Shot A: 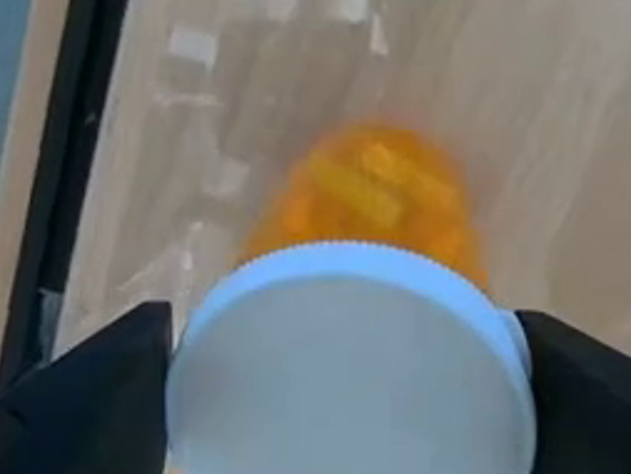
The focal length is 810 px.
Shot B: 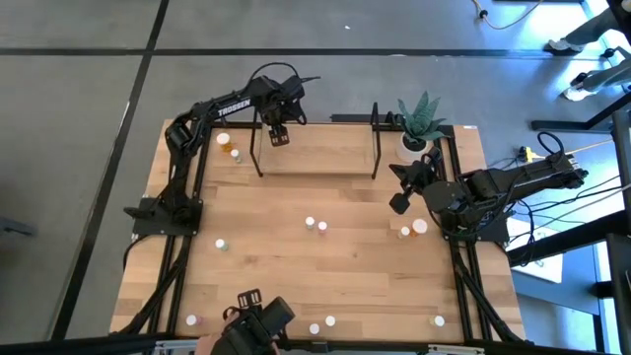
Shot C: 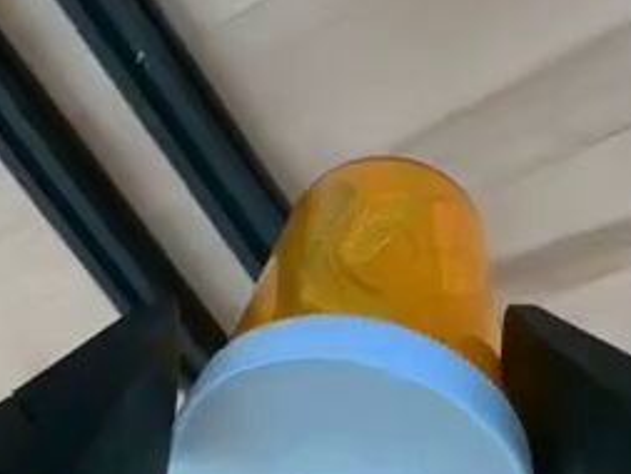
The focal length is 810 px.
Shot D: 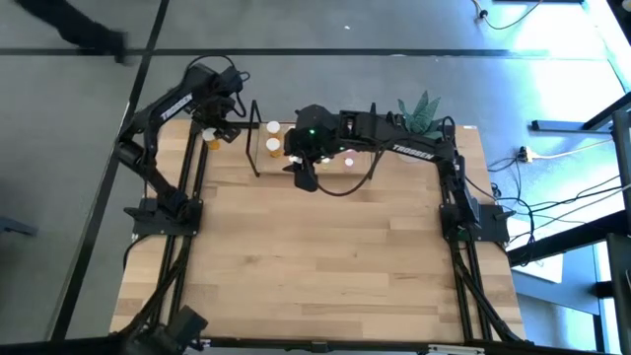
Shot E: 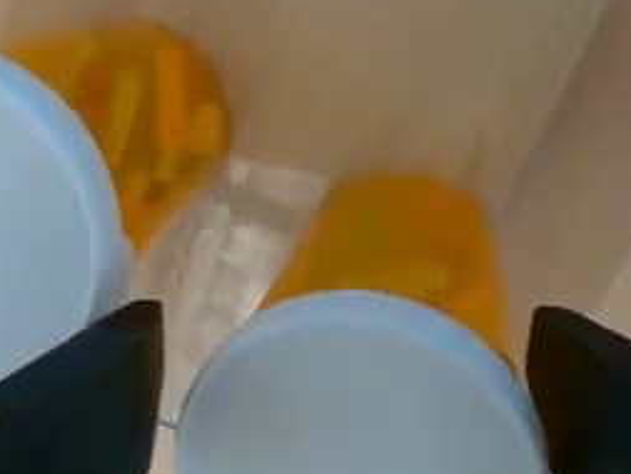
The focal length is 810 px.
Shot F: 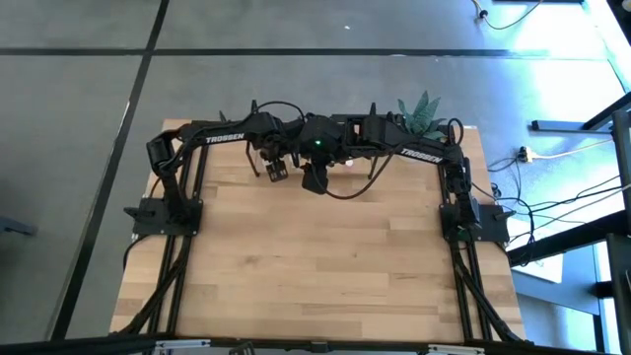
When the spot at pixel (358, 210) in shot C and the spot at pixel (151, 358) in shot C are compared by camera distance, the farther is the spot at pixel (358, 210) in shot C.
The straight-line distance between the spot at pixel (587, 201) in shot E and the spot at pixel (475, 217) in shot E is 5.9 cm.
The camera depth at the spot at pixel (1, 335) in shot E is 10.0 cm.
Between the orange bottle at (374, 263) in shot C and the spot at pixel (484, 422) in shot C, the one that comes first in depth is the spot at pixel (484, 422) in shot C.
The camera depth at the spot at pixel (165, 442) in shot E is 24.3 cm.
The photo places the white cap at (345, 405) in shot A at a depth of 10.0 cm.
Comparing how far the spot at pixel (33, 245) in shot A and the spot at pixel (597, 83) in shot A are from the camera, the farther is the spot at pixel (33, 245) in shot A.
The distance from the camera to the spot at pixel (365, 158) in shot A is 15.3 cm.
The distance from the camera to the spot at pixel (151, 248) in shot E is 16.9 cm.
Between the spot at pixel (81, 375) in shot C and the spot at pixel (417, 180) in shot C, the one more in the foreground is the spot at pixel (81, 375) in shot C.
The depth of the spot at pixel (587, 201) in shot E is 19.4 cm.
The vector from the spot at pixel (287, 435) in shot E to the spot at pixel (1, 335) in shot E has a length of 3.8 cm.
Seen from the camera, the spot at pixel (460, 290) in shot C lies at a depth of 11.6 cm.
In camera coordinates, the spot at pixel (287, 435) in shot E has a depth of 9.7 cm.
